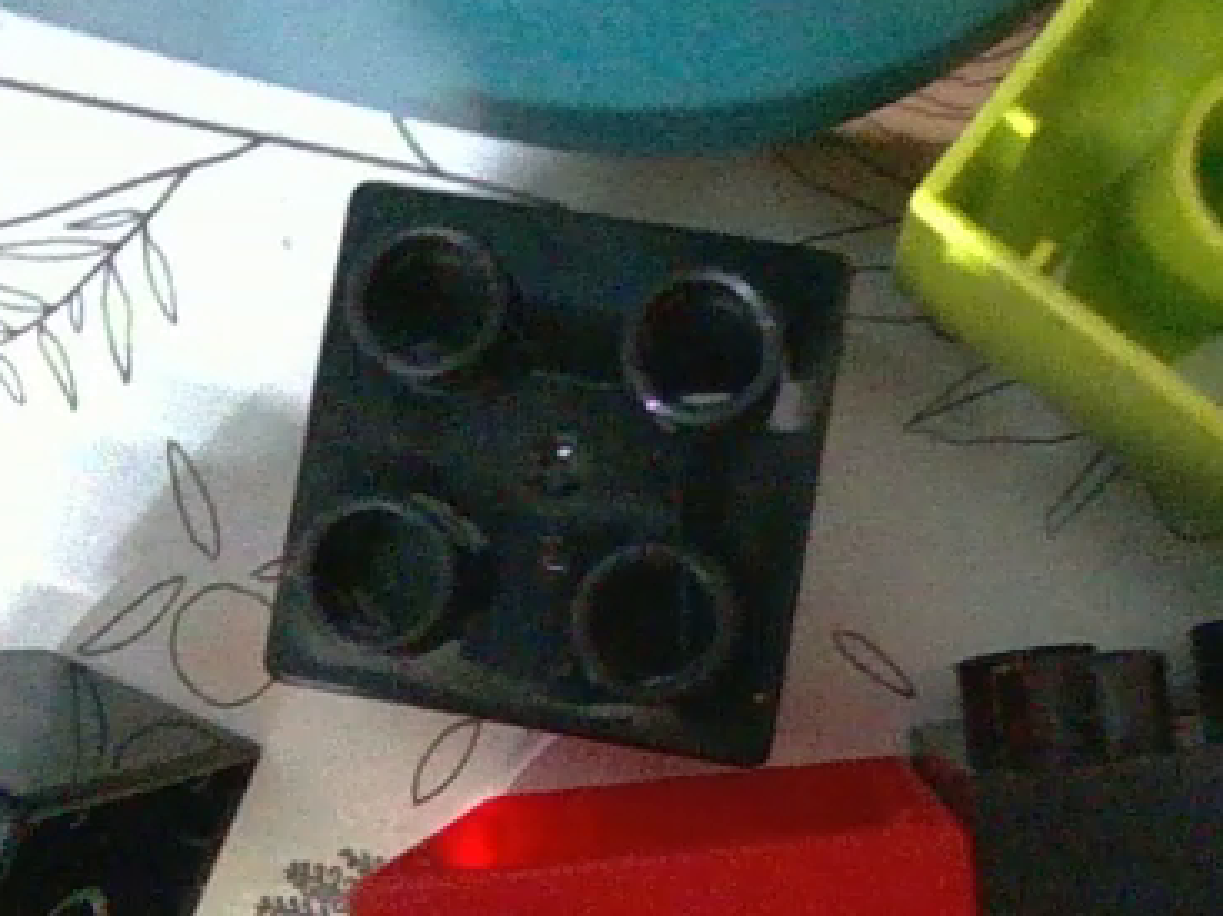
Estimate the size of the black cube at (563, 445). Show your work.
Real size ≈ 3.0 cm
Edges: (515, 721), (604, 219)
Size in the image = √((604 - 515)² + (721 - 219)²) = 510 px
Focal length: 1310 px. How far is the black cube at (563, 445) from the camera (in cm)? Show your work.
Depth = focal length · real size / size in the image = 1310 · 3.0 / 510 = 7.7 cm
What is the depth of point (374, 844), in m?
0.097
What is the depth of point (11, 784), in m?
0.070
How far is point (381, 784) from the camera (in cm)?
9.7
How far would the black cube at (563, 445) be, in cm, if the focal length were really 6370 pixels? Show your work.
Depth = focal length · real size / size in the image = 6370 · 3.0 / 510 = 37.5 cm
